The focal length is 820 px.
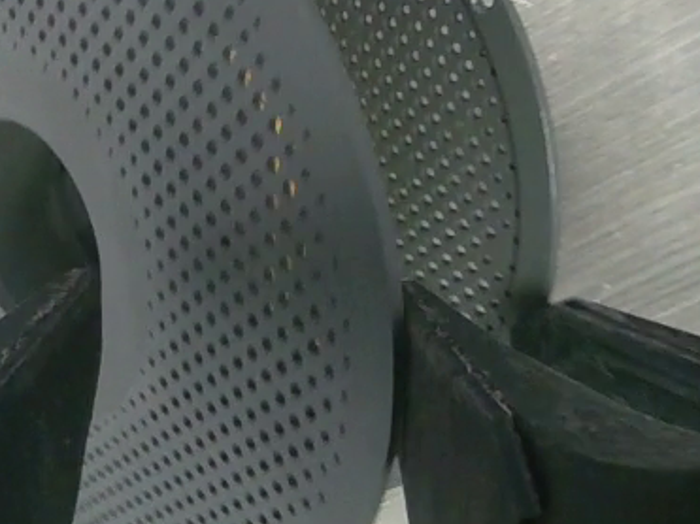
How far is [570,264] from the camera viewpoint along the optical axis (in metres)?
0.305

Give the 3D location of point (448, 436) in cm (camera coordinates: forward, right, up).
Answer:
(10.6, 1.2, -2.1)

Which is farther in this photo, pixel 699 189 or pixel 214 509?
pixel 699 189

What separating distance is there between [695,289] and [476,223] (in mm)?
147

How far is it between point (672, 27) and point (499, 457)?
0.238 metres

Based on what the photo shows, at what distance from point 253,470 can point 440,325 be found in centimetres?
5.5

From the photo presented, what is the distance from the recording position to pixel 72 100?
5.62 inches

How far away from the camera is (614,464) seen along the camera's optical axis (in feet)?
0.208

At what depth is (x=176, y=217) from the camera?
5.50 inches

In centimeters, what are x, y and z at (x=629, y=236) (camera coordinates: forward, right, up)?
(30.2, 9.8, 1.0)

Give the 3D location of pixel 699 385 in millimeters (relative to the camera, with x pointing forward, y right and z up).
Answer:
(156, 62, -22)

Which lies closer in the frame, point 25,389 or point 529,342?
point 25,389

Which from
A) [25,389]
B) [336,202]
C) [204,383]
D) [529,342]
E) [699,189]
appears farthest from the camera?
[699,189]

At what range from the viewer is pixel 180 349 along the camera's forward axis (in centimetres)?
14.9

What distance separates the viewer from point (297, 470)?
0.147 metres

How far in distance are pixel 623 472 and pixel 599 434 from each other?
0.021m

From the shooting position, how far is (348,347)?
0.437 feet

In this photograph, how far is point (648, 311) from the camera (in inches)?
12.23

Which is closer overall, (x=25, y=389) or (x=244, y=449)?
(x=25, y=389)

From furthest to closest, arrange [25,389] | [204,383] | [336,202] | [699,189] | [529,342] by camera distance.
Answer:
[699,189]
[529,342]
[204,383]
[336,202]
[25,389]

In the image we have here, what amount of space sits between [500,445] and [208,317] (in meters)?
0.072

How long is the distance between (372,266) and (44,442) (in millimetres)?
53

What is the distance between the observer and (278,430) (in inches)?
5.77
